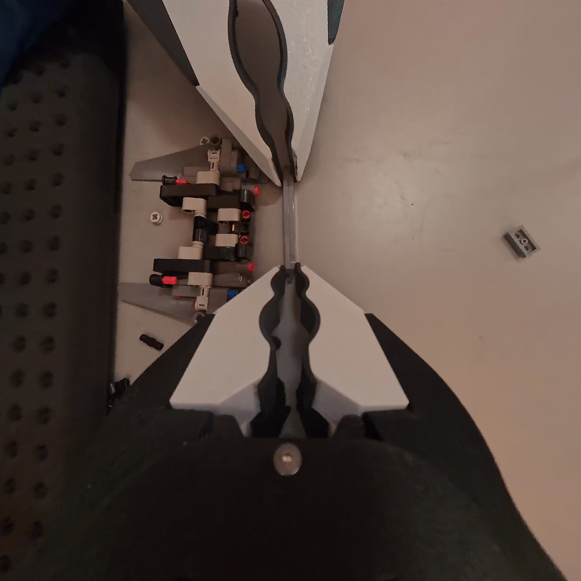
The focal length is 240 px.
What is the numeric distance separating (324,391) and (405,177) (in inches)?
5.57

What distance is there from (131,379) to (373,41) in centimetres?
27.9

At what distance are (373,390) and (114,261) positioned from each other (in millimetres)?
194

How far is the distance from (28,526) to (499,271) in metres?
0.312

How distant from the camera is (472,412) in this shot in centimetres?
13.2

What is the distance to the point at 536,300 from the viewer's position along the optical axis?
132mm

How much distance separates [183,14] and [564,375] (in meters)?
0.240

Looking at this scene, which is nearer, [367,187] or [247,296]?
[247,296]

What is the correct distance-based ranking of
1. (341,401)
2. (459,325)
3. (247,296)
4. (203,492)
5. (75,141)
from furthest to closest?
1. (75,141)
2. (459,325)
3. (247,296)
4. (341,401)
5. (203,492)

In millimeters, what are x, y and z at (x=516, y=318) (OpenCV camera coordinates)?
(124, 15, 133)

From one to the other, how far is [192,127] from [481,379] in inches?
9.72

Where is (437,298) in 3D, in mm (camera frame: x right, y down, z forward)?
(85, 5, 141)

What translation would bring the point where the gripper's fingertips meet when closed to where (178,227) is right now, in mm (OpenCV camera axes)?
(-80, -30, 20)

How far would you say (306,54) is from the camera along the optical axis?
0.349ft

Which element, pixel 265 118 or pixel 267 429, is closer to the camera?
pixel 267 429

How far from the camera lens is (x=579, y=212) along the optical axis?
13.3cm

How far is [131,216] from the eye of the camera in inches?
7.07

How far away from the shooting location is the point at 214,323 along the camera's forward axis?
9.0 cm

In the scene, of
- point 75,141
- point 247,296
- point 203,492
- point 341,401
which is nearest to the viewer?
point 203,492

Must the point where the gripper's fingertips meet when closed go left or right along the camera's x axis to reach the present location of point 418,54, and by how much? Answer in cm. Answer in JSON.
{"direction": "right", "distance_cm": 8.1}

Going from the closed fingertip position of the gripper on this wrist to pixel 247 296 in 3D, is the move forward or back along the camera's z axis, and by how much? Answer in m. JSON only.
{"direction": "back", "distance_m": 0.048}

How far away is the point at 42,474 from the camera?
146 mm

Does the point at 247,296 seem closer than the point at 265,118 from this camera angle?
Yes

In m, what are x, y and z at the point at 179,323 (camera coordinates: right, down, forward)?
(-0.075, 0.023, 0.165)

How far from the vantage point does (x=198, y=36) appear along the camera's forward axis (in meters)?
0.099

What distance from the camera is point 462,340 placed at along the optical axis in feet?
0.448

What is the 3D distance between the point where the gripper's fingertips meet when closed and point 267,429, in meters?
0.101
